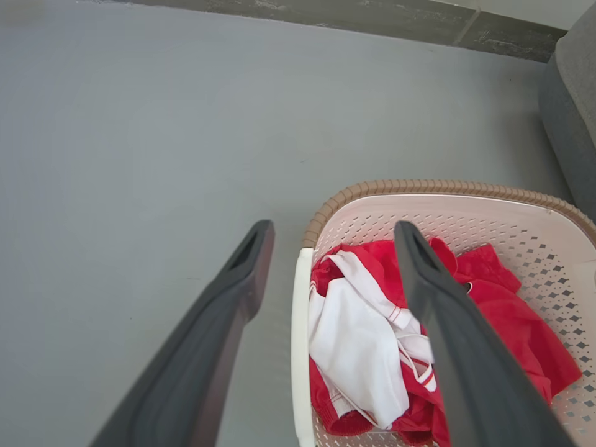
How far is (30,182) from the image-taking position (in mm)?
332

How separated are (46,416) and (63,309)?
0.299 ft

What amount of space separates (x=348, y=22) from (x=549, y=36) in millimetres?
372

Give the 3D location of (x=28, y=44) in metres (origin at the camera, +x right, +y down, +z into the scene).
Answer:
(-0.338, -0.224, 0.381)

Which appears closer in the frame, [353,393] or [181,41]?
[353,393]

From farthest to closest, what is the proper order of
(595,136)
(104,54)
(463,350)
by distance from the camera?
(104,54), (595,136), (463,350)

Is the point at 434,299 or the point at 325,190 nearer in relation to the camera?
the point at 434,299

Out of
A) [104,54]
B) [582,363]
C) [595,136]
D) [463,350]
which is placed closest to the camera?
[463,350]

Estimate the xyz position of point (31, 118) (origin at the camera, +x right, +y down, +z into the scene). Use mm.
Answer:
(-303, -119, 353)

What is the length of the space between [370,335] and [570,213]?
0.204m

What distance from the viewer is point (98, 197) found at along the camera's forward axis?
0.339 metres

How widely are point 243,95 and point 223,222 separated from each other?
18.0 cm

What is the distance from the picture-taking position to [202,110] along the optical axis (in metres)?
0.392

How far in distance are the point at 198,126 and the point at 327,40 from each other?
0.251 metres

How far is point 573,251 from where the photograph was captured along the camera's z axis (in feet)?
0.805

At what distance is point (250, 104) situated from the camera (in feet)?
1.331

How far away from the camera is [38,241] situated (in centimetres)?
31.6

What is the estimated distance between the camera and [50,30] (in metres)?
0.391

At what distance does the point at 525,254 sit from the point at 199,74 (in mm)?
442

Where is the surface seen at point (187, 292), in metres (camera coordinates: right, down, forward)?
(-0.113, 0.070, 0.323)

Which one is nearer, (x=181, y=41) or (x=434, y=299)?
(x=434, y=299)

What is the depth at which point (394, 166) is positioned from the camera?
1.352 ft

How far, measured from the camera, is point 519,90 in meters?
0.508
